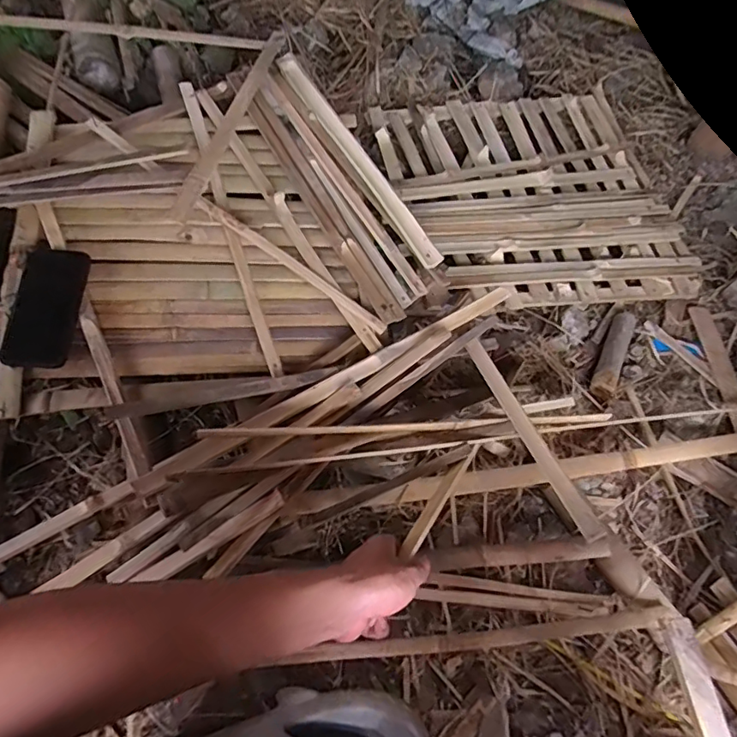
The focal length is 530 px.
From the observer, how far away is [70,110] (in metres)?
0.888

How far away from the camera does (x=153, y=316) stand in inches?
27.97

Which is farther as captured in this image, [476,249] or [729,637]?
[476,249]

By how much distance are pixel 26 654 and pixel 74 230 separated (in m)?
0.634

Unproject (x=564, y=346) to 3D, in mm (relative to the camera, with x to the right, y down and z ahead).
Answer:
(318, -35, 859)

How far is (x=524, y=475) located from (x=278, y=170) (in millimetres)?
597

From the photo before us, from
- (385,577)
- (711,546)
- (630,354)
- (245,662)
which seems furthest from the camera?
(630,354)

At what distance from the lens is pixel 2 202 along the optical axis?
69.8cm

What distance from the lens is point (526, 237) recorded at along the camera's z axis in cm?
90.3

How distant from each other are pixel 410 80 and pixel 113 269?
77.2 cm

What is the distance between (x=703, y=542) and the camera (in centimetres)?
74.3

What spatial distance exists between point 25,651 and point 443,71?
1.228 meters

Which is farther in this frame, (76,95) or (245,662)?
(76,95)

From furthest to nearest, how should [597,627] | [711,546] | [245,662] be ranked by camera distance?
1. [711,546]
2. [597,627]
3. [245,662]

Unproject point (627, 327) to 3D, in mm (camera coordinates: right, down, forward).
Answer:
(423, -66, 863)

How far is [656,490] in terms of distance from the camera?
2.533ft

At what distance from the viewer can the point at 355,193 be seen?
811 millimetres

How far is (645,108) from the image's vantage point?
1163 millimetres

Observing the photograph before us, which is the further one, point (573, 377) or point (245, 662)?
point (573, 377)

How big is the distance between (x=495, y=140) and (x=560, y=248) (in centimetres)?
27.3

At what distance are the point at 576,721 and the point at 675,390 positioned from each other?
494 millimetres

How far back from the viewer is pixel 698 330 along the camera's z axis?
89.3cm

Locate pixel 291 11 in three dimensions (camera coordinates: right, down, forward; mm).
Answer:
(-170, -789, 1170)
